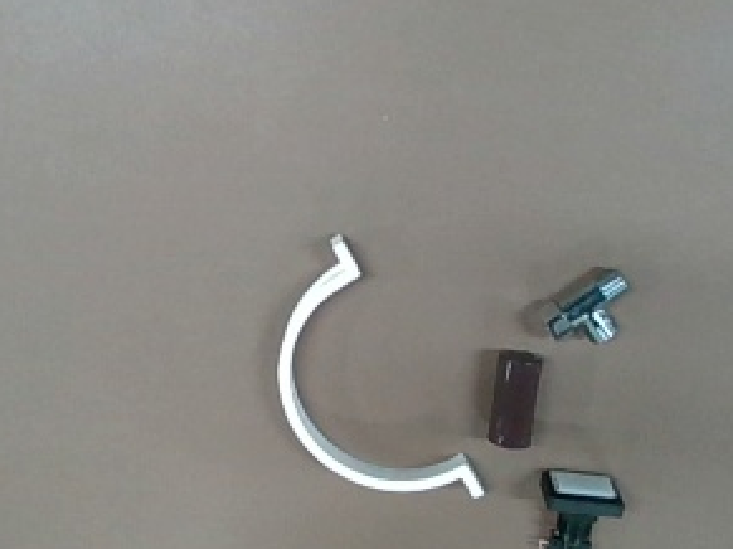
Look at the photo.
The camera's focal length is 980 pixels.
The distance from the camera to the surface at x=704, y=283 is 66.1 cm.
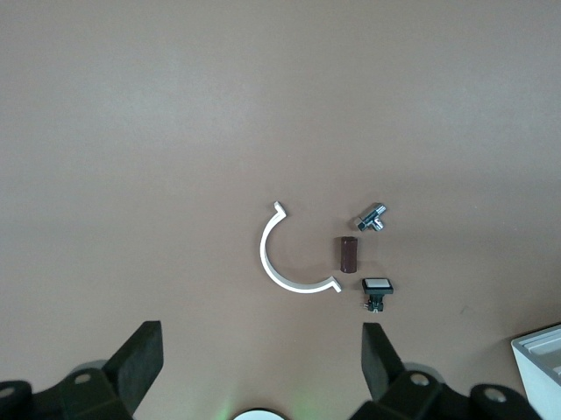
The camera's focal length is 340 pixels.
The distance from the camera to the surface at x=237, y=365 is 68.3 cm.
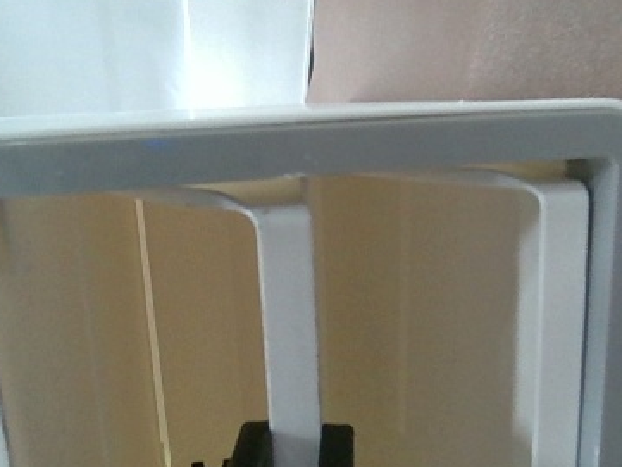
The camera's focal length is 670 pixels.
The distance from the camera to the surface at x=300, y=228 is 13.8 cm.
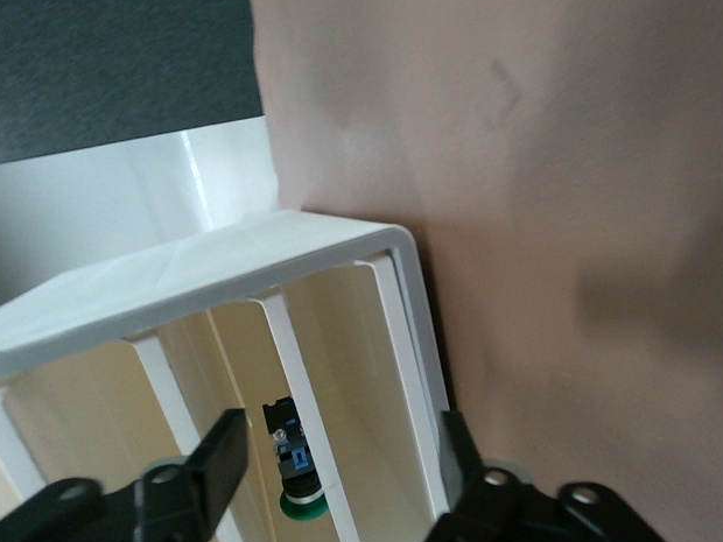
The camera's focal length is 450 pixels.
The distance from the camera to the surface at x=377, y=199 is 32.3 cm.
